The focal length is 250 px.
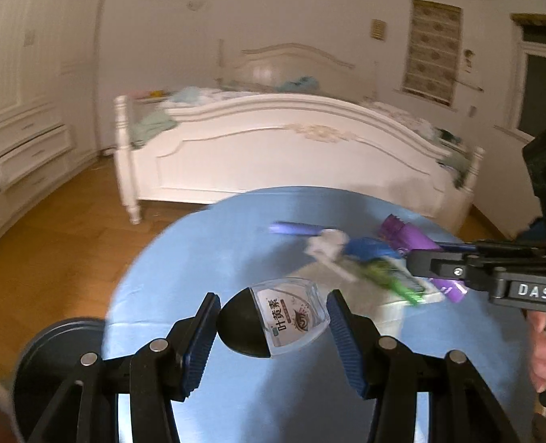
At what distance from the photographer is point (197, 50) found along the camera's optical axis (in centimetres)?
229.7

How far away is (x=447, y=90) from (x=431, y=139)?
1.509m

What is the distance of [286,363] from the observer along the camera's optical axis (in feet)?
0.590

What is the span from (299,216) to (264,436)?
0.962 feet

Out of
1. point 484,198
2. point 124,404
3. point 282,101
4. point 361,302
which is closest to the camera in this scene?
point 124,404

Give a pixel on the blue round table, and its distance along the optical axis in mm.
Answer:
(198, 257), 268 mm

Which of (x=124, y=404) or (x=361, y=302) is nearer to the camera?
(x=124, y=404)

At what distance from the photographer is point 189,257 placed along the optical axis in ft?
0.876

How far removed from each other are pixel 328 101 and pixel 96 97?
2.354 metres

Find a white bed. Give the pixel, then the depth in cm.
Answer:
[299, 156], 103.7 cm

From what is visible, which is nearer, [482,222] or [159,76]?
[482,222]

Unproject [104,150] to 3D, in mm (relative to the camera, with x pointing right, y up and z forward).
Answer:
(-1796, 788, 2127)

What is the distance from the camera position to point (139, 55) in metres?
1.877

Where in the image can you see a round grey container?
[50, 353]

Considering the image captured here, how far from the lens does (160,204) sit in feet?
4.606

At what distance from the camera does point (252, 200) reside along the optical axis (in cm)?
38.7

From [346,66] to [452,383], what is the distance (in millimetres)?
3021

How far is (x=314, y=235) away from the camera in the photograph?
1.084 ft

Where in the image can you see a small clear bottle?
(293,317)

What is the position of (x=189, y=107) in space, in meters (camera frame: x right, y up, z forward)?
(-0.341, 0.471, 0.897)

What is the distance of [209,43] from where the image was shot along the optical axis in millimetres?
2317

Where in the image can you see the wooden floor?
(58,217)
